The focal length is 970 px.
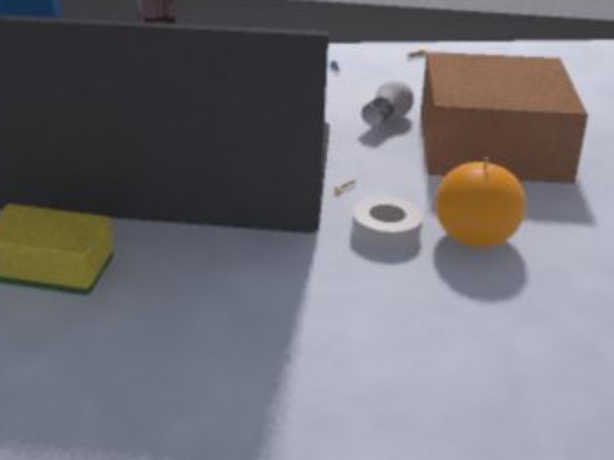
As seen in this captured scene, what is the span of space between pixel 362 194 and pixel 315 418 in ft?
1.02

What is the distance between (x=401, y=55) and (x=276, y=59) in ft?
1.74

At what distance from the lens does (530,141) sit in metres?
0.93

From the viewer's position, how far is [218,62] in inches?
28.81

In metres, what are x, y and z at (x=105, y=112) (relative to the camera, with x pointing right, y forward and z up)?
(-0.164, 0.772, 0.096)

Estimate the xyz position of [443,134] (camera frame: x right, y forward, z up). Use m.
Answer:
(0.129, 0.929, 0.091)

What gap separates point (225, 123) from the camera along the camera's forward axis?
0.77 meters

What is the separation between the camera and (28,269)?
2.453 ft

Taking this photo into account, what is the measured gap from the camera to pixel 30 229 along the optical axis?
2.492 feet

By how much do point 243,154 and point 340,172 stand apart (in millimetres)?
179

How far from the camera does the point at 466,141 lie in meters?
0.93

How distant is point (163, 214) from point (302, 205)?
124 millimetres

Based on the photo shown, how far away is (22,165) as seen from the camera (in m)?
0.82

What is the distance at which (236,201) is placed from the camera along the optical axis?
828 millimetres

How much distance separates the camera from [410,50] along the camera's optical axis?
4.089ft

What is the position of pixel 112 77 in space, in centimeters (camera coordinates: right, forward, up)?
(-15.3, 74.8, 12.0)
